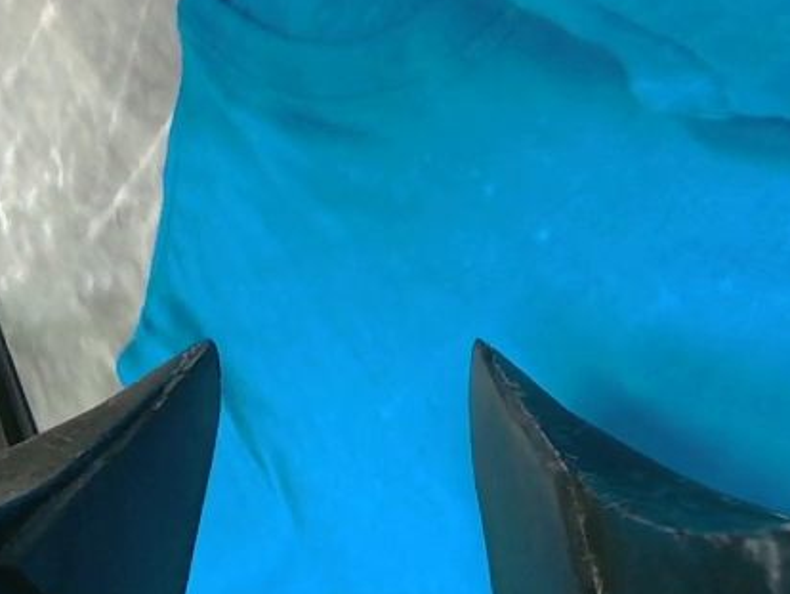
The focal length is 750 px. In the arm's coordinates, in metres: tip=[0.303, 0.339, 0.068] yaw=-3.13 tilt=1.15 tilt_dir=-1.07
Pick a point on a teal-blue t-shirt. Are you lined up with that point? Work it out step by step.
Teal-blue t-shirt: at (415, 170)
Going straight down, the gripper lands at: (497, 356)
Offset right in the picture ~ -0.026 m
Offset up in the picture ~ 0.049 m
Picture right, in the arm's axes = (cos(yaw), sin(yaw)) = (cos(-3.13), sin(-3.13)) = (-1.000, -0.012)
Picture up, in the arm's axes = (-sin(yaw), cos(yaw)) = (0.012, -1.000)
Move = offset right * picture right + offset up * picture up = -0.026 * (-1.000, -0.012) + 0.049 * (0.012, -1.000) = (0.027, -0.049) m
Target = tip + move = (0.303, 0.339) + (0.027, -0.049) = (0.330, 0.290) m
Distance to move = sqrt(0.027**2 + (-0.049)**2) = 0.056 m
Lined up (within 0.02 m)? 0.056 >= 0.02, so no
